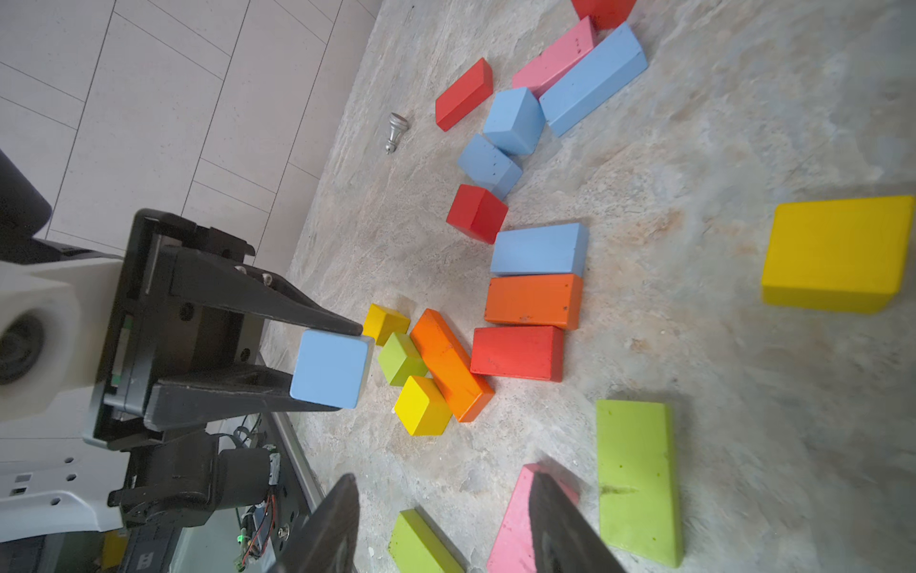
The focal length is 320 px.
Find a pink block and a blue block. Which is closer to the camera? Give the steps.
Pink block: pixel (570, 48), depth ≈ 22.7 cm
Blue block: pixel (615, 62), depth ≈ 20.0 cm
Depths: 20.0 < 22.7
Closer: blue block
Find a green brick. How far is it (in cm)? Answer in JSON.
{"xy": [637, 472], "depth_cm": 14.6}
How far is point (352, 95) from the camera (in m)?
0.583
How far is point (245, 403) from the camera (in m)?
0.154
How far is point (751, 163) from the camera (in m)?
0.153
